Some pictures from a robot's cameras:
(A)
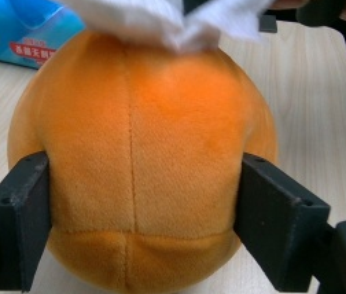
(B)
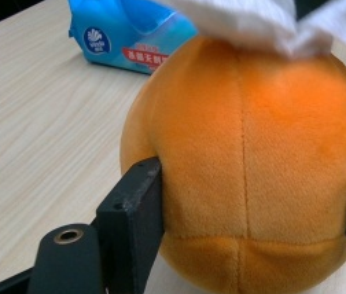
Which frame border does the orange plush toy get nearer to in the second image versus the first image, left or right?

right

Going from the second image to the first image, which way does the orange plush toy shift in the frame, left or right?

left

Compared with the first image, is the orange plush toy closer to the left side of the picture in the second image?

no

